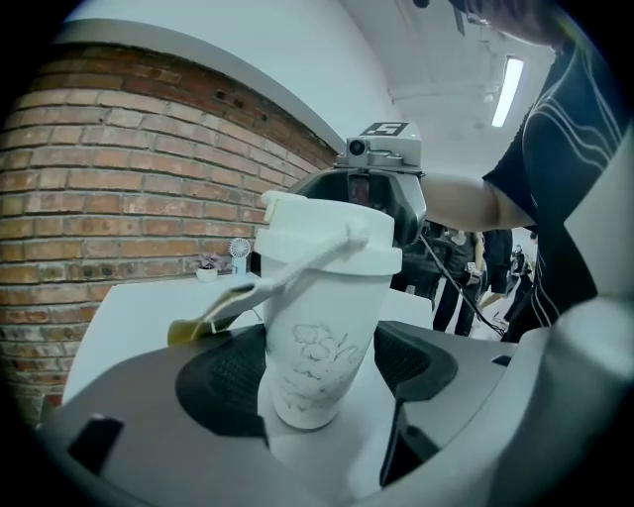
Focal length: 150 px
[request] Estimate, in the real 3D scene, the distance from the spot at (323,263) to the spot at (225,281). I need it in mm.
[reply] about 465 millimeters
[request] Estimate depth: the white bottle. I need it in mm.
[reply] about 65 millimeters
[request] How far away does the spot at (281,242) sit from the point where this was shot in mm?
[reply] about 59 millimeters
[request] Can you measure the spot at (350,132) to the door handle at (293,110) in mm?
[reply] door handle not found
